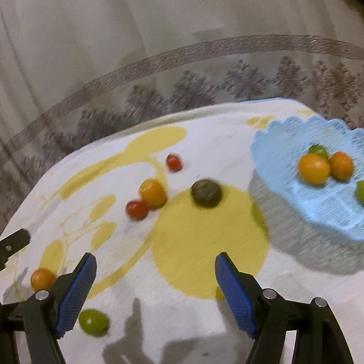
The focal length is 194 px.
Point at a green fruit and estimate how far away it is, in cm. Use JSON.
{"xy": [92, 322], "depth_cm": 15.5}
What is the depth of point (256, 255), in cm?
16.3
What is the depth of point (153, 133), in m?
0.45
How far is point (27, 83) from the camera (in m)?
0.44
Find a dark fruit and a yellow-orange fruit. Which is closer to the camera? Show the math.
Dark fruit: pixel (205, 192), depth: about 22.7 cm
Yellow-orange fruit: pixel (152, 192), depth: about 24.9 cm
Comparison: 22.7 < 24.9
Closer to the camera: dark fruit
